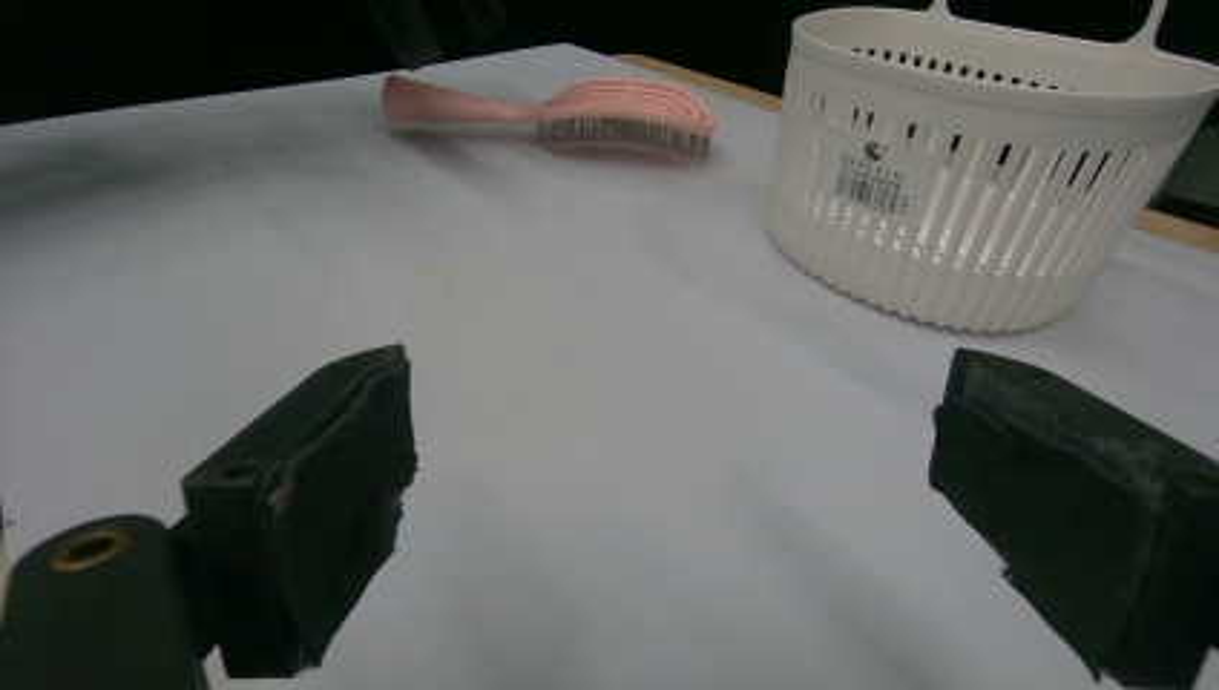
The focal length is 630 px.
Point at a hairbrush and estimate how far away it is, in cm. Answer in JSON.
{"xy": [576, 113], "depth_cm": 40.4}
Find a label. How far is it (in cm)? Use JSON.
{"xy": [878, 173], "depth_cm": 24.5}
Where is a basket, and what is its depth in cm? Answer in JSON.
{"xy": [993, 173], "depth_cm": 22.7}
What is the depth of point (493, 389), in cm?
23.2
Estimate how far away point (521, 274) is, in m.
0.296
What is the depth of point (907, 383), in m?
0.239
